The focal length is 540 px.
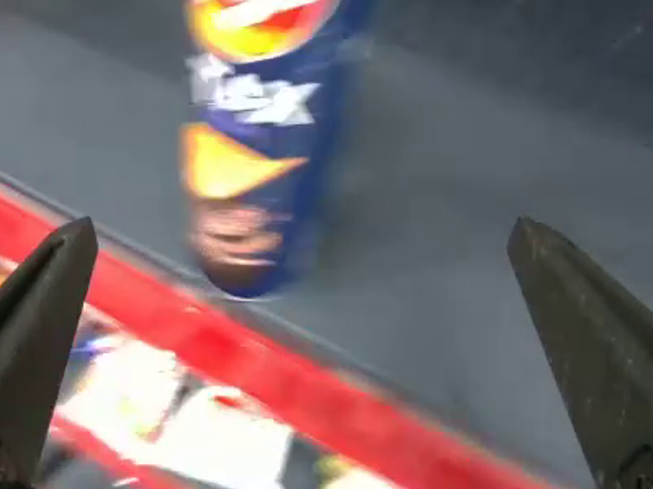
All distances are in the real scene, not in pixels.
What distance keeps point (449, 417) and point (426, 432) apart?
0.013 m

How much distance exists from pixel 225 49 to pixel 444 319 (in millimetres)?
184

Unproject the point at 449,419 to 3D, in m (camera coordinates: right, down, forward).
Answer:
(0.054, 0.078, 0.246)

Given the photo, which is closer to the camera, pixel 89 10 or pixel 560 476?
pixel 560 476

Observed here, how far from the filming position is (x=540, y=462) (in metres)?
0.244

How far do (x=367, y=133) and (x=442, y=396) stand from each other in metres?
0.190

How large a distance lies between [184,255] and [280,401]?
0.088 metres

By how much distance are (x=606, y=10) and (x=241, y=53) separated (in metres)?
0.344

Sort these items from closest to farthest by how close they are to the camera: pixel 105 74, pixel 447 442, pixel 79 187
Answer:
pixel 447 442, pixel 79 187, pixel 105 74

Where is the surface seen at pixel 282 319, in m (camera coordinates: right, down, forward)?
(-0.022, 0.037, 0.259)

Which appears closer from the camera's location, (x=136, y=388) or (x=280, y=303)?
(x=280, y=303)

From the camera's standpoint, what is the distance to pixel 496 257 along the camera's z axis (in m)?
0.322

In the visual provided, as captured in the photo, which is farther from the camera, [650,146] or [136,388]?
[136,388]

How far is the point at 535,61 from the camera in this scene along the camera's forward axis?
0.433 m

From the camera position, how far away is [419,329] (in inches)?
10.86

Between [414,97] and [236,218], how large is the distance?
0.843 feet

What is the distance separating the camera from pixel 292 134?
170mm

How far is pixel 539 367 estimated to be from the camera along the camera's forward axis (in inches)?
10.95

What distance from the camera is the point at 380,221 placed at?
0.320 meters

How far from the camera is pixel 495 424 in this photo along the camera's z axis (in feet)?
0.822

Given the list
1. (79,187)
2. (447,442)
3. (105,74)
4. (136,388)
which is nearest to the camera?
(447,442)

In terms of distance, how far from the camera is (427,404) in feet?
0.815

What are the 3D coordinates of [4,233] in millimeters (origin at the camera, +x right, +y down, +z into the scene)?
(-180, -6, 280)
